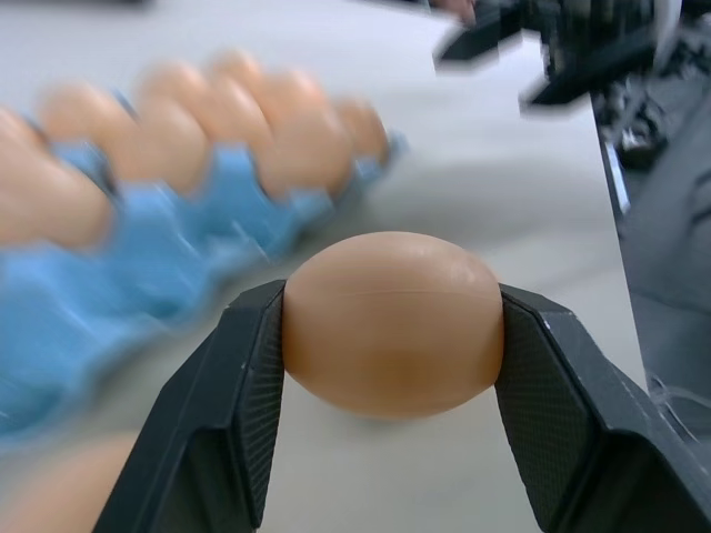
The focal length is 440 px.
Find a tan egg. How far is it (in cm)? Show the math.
Position in the image: (389, 321)
Edge pixels: (282, 325), (503, 325)
Size in the image = 503 - 282 = 221 px
True size ≈ 4.5 cm
Depth = focal length × true size / size in the image = 440 × 4.5 / 221 = 9.0 cm
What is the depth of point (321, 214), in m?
0.21
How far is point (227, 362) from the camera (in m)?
0.07
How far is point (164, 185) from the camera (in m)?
0.18
